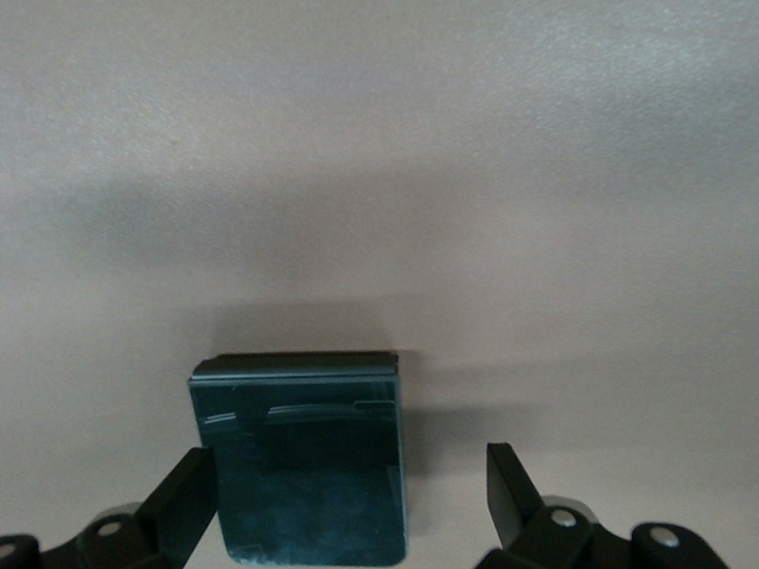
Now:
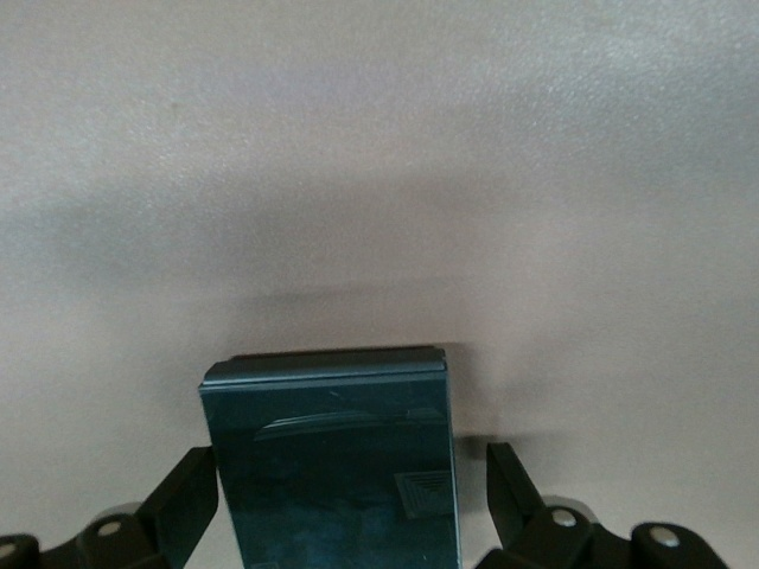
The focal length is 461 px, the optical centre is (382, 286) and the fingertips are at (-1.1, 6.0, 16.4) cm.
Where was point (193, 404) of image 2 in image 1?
[183, 395]
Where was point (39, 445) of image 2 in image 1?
[47, 425]
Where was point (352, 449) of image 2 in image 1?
[315, 434]
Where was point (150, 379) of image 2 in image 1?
[145, 372]
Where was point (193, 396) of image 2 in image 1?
[183, 388]
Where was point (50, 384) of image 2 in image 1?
[58, 372]
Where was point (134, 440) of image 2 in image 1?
[130, 424]
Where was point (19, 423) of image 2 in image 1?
[29, 406]
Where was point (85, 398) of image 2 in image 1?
[89, 386]
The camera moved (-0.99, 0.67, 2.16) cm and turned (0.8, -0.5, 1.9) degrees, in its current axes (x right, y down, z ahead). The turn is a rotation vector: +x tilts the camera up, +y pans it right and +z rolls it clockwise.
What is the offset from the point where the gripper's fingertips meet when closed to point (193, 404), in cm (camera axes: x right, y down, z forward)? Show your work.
In image 1: (183, 395)
Lens distortion: small
Without the rotation = (183, 395) rotated by (-0.8, 0.5, -1.9) degrees = (191, 408)
Parallax in y = 408 - 404 = 4 px, too small to triangulate
Depth by eye ≈ 14.7 cm
Right of the camera = (x - centre x) · depth / focal length = (193 - 382) · 14.7 / 461 = -6.0 cm
Down from the camera = (y - centre y) · depth / focal length = (404 - 286) · 14.7 / 461 = 3.8 cm
Offset = (right, down, depth) - fingertips = (-6.0, 3.8, 14.7) - (-1.1, 6.0, 16.4) = (-4.9, -2.2, -1.7) cm
Between the fingers? no
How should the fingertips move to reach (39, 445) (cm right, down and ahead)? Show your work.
In image 1: (47, 425)
Lens distortion: small, but the parallax is too slight for a reliable depth
Depth by eye ≈ 15.5 cm
Right of the camera ≈ -11.7 cm
Down from the camera ≈ 5.4 cm
Offset = (right, down, depth) - fingertips = (-11.7, 5.4, 15.5) - (-1.1, 6.0, 16.4) = (-10.6, -0.6, -0.9) cm
Between the fingers? no
